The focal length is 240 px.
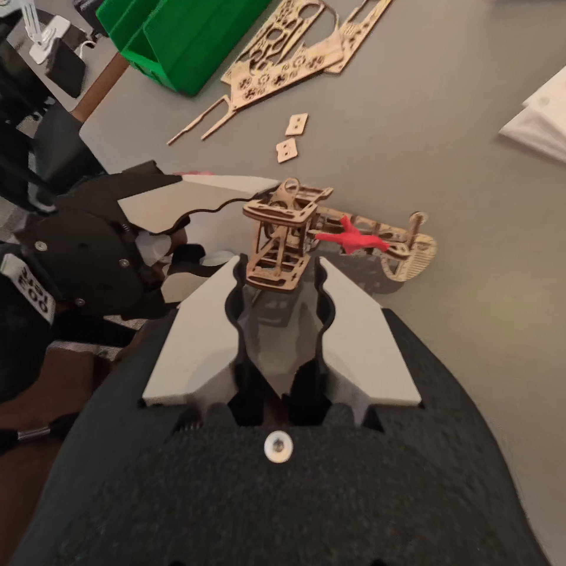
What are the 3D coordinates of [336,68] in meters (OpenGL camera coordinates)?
(0.068, 0.273, -0.302)

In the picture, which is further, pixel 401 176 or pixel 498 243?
pixel 401 176

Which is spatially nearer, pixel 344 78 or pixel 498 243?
pixel 498 243

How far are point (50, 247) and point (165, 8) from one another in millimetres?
389

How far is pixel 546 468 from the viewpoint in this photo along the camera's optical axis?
0.490 ft

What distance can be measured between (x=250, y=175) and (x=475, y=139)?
0.241 meters

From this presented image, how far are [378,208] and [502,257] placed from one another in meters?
0.107

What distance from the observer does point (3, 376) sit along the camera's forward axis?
88 mm

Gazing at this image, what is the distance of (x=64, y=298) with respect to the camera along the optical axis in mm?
156

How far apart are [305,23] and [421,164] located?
0.305 m

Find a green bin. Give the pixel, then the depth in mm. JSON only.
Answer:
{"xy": [184, 39], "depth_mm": 354}

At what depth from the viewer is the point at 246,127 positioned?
0.343 meters

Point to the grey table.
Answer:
(429, 337)

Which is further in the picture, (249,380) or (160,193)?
(249,380)

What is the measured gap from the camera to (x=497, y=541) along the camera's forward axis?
0.038m

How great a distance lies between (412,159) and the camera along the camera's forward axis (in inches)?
9.35

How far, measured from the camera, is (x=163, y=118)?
434 mm

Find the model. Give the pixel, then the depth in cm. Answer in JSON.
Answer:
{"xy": [281, 239], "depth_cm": 15.7}

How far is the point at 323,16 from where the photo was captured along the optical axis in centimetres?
34.2

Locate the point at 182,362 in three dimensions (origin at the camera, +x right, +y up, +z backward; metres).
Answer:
(-0.030, -0.024, -0.072)
